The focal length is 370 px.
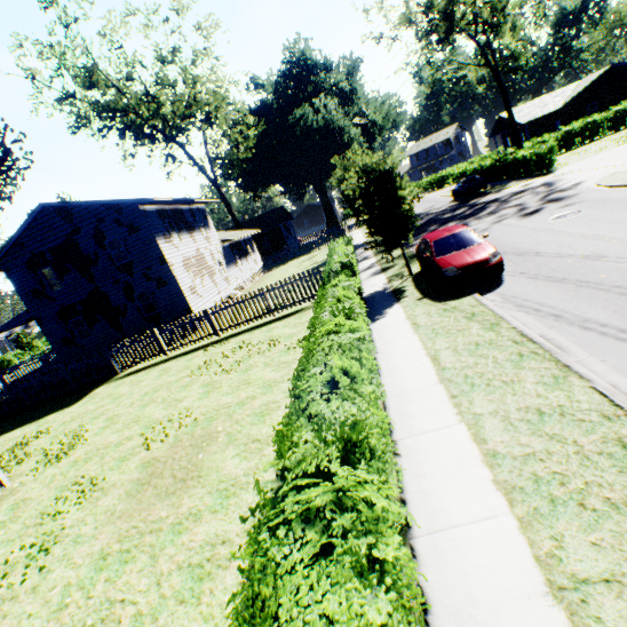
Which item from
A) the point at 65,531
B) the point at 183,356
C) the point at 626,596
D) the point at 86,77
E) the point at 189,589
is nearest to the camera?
the point at 626,596

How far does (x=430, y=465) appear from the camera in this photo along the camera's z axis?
5.14 m

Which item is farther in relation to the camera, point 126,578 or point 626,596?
point 126,578

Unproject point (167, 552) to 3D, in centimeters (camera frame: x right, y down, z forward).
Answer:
(-228, 374, 576)

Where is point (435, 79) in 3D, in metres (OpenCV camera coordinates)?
(13.93, -26.69, 41.74)

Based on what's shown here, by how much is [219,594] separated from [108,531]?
11.5 ft

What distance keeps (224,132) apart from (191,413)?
4461 centimetres

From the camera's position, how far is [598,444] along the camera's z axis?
4.37 m

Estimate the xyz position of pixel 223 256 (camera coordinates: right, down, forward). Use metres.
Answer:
(-7.63, -4.79, 31.34)

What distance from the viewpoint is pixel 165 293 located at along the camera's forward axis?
2296 centimetres

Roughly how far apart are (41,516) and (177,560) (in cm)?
522

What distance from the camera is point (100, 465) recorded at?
32.5ft

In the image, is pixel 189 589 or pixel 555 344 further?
pixel 555 344

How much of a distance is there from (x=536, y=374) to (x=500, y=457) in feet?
6.57

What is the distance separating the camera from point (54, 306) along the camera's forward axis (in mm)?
23827

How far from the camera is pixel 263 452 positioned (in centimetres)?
733

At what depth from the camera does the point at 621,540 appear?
3343 millimetres

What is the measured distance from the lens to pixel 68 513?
8137 millimetres

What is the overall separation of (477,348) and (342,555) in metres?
6.14

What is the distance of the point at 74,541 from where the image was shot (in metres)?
7.02

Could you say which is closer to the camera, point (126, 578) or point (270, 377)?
point (126, 578)

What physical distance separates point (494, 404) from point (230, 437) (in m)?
5.68

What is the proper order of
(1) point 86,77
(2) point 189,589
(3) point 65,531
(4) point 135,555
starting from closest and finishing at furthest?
(2) point 189,589 < (4) point 135,555 < (3) point 65,531 < (1) point 86,77
